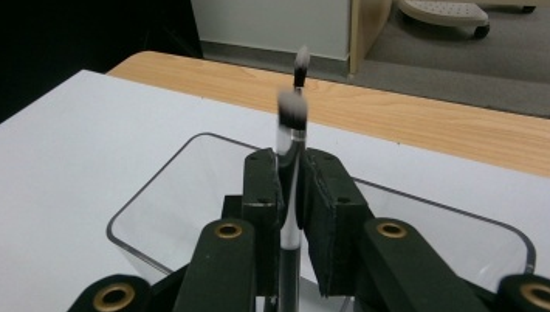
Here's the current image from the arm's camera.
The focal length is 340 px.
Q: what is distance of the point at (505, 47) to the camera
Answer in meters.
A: 1.495 meters
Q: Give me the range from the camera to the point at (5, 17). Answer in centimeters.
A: 101.5 centimeters
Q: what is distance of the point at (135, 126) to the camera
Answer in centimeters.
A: 33.5 centimeters
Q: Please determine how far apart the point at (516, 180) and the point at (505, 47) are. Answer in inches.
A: 62.3 inches
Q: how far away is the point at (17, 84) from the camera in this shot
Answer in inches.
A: 43.3 inches
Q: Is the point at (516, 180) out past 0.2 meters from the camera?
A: Yes
